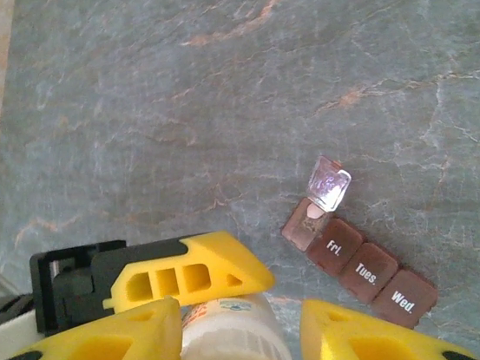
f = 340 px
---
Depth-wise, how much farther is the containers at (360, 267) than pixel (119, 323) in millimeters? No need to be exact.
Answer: Approximately 165 mm.
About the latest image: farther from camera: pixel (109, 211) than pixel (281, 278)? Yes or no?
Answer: Yes.
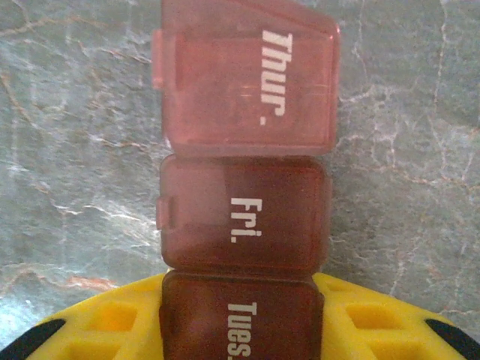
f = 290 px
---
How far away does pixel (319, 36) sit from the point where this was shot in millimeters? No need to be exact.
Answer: Approximately 62 mm.
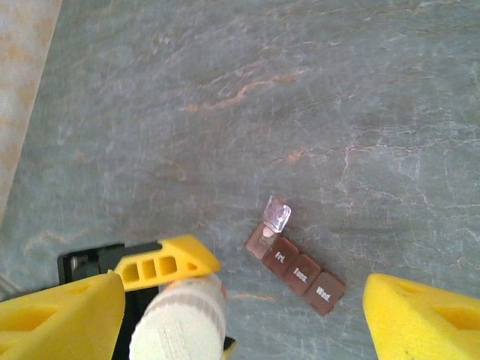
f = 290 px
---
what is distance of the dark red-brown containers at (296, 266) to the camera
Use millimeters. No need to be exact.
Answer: Approximately 312 mm.
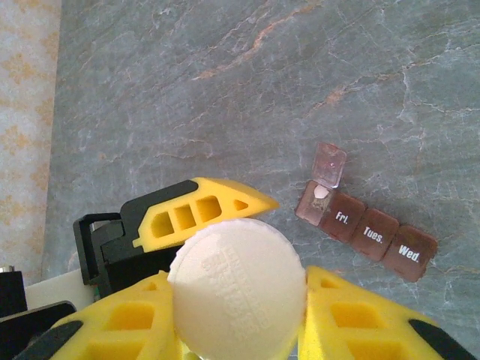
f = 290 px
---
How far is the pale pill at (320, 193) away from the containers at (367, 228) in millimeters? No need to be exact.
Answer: Approximately 50 mm.
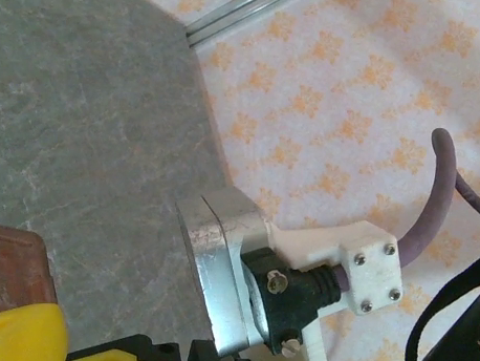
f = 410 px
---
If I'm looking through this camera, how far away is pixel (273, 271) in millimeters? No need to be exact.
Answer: Approximately 102 mm.
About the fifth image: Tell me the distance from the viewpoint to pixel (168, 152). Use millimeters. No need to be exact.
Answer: Approximately 565 mm.
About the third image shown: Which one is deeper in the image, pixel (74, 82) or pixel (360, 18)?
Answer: Pixel (74, 82).
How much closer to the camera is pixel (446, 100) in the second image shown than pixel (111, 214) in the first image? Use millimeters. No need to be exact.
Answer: 326 mm.
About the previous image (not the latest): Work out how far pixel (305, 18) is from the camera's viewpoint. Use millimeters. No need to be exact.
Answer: Approximately 299 mm.
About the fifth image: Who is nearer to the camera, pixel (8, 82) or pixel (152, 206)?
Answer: Pixel (8, 82).
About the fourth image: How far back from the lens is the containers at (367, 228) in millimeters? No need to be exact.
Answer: Approximately 244 mm.
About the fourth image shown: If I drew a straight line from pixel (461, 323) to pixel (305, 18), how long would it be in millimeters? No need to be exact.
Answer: Approximately 306 mm.
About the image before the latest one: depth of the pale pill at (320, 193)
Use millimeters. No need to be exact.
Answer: Approximately 267 mm.
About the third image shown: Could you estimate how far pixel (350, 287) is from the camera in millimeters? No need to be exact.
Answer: Approximately 309 mm.
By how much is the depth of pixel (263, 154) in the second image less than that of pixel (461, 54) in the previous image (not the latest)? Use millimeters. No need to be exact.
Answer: 166 mm.
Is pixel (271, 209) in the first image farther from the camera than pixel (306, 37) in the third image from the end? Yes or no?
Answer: No.
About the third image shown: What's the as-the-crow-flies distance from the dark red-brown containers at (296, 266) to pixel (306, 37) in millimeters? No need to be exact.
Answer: Approximately 272 mm.
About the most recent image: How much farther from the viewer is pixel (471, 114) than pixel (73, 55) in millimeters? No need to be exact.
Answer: Approximately 112 mm.
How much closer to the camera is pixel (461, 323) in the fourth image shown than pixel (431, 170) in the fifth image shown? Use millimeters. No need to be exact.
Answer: 369 mm.
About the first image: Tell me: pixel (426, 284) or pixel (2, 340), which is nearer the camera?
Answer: Pixel (2, 340).
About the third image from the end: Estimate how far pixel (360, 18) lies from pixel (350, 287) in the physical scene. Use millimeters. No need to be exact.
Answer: Approximately 301 mm.
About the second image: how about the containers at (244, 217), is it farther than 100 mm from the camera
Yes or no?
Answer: No.
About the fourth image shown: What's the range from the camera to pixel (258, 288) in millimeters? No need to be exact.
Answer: Approximately 76 mm.
